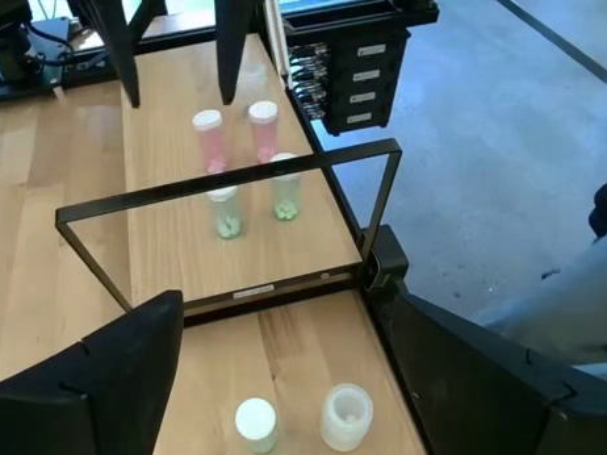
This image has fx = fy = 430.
**Question:** Which has less clearance from the photo's bottom edge, the translucent bottle seen at column 227, row 215 or the pink bottle seen at column 208, row 122?
A: the pink bottle
B: the translucent bottle
**Answer:** B

**Question:** If the robot grabbed at the view's centre and missed the pink bottle seen at column 208, row 122, on which side of the pink bottle seen at column 208, row 122 did that attempt land, left or right?
A: left
B: right
**Answer:** B

